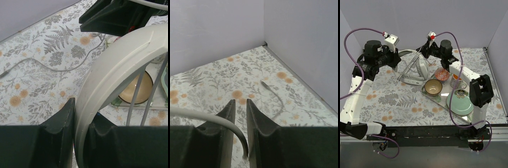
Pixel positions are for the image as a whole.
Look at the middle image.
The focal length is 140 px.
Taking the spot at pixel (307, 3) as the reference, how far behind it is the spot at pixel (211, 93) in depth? 8.7 cm
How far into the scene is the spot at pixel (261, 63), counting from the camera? 65.1 cm
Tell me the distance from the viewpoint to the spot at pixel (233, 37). 68.6 cm
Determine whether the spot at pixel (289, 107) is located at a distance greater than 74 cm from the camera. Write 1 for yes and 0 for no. 0
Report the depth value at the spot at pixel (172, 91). 54.7 cm
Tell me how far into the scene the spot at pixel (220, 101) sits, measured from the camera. 50.7 cm
